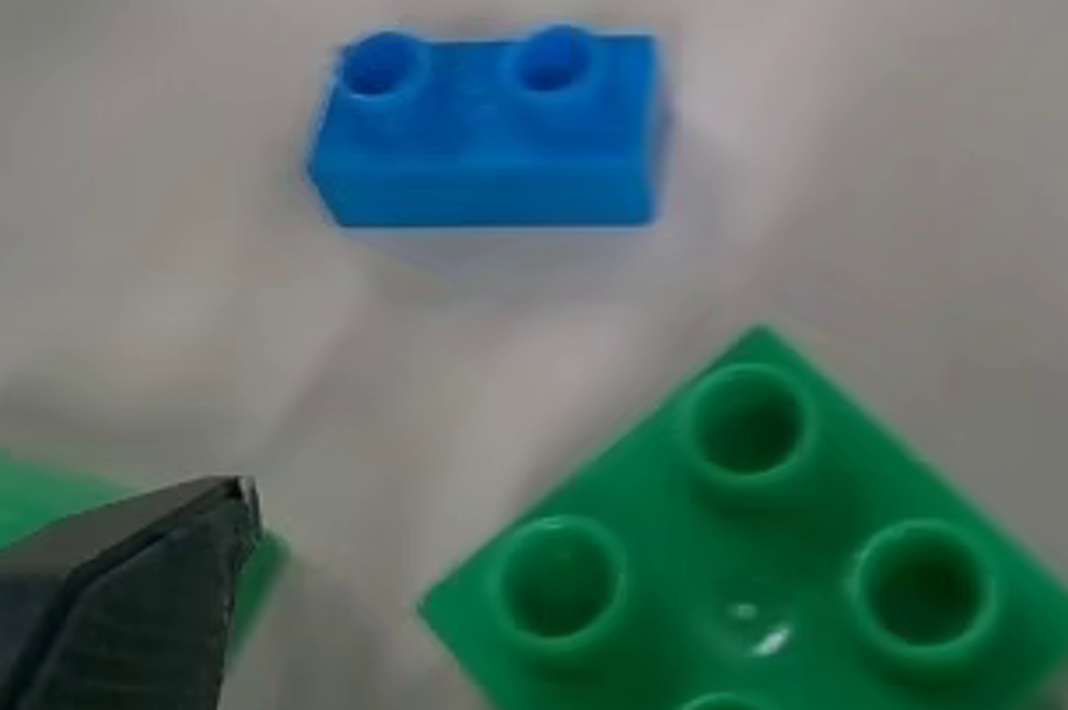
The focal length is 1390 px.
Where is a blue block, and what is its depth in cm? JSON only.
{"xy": [537, 127], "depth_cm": 12.1}
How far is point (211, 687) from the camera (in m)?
0.090
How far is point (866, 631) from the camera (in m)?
0.082
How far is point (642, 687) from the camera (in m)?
0.086
